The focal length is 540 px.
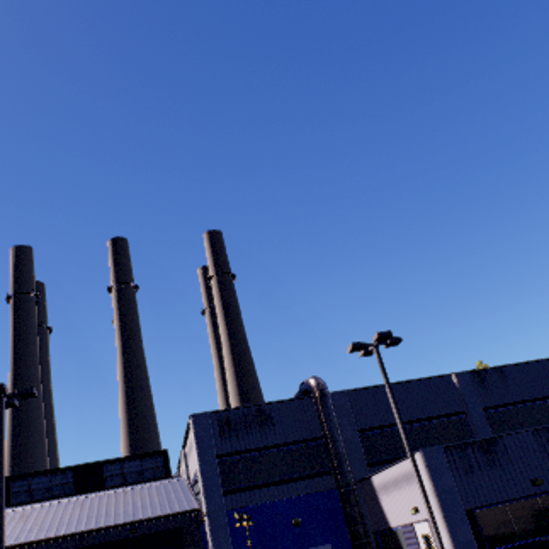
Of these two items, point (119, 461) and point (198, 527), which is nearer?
point (198, 527)

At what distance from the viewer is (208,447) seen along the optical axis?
91.8 ft

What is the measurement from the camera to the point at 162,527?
32250 mm

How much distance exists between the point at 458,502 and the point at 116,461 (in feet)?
78.6

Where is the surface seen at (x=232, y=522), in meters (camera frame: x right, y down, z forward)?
(-2.21, 12.61, 26.58)

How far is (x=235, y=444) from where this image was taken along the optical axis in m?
28.6

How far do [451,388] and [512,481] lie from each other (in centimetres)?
1081

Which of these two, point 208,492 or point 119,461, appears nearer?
point 208,492

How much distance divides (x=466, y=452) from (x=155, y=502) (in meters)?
17.0

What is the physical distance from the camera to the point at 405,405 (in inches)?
1251

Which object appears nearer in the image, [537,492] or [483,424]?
[537,492]

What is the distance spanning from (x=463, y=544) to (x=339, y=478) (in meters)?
8.29

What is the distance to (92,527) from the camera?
26.4 meters

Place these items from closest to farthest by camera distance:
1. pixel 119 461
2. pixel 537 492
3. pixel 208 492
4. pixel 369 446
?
pixel 537 492, pixel 208 492, pixel 369 446, pixel 119 461

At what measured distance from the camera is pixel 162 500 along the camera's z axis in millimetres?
29717

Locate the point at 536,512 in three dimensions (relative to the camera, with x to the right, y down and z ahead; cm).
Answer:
(1040, 972, 2197)

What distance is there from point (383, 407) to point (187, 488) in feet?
40.9

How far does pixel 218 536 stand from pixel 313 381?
31.0ft

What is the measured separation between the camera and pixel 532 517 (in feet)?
71.7

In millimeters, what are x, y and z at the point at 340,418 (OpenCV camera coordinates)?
(3594, 8326, 30302)

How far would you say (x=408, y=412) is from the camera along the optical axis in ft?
104

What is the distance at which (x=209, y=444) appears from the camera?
28097 mm

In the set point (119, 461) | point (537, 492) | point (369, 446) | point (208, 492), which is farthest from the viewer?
point (119, 461)
